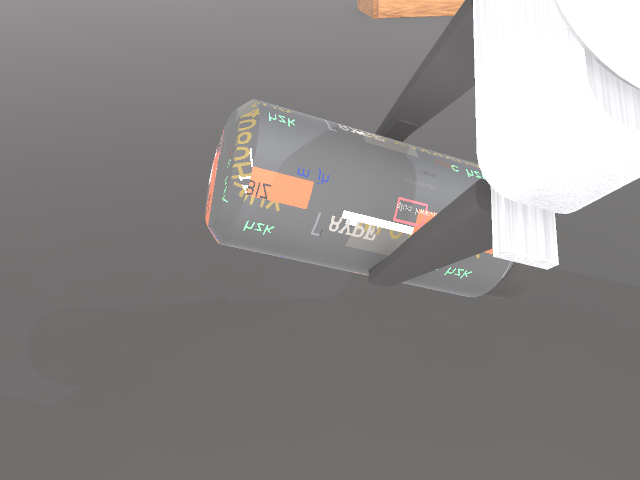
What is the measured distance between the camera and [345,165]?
0.263 m

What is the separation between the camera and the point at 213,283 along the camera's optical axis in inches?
16.64

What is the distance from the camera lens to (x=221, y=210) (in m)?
0.259

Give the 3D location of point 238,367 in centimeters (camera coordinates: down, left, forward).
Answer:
(6.5, 4.2, 34.4)

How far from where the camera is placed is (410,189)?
0.272m

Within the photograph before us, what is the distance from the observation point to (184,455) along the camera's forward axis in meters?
0.288

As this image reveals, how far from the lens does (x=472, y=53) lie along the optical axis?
24.9 centimetres

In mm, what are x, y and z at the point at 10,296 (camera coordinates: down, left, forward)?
(35, 190, 412)

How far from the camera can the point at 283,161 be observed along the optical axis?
0.832 feet

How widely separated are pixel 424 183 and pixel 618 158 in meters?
0.111

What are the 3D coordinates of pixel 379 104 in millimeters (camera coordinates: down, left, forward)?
(-164, -72, 814)

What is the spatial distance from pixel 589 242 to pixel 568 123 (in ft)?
1.083

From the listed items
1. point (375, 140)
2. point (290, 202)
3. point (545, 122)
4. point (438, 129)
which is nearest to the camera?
point (545, 122)

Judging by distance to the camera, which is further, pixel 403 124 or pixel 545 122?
pixel 403 124

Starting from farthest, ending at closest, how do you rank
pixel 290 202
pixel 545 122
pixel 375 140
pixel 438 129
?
pixel 438 129, pixel 375 140, pixel 290 202, pixel 545 122

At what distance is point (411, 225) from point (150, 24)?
4.352 ft

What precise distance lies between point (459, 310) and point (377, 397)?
9.4 cm

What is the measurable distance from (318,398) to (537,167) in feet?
0.593

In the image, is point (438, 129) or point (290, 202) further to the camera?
point (438, 129)

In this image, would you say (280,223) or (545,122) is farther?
(280,223)

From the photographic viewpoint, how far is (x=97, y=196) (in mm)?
558

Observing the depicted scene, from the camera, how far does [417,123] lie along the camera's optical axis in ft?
0.962

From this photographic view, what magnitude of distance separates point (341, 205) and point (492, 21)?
0.297 feet
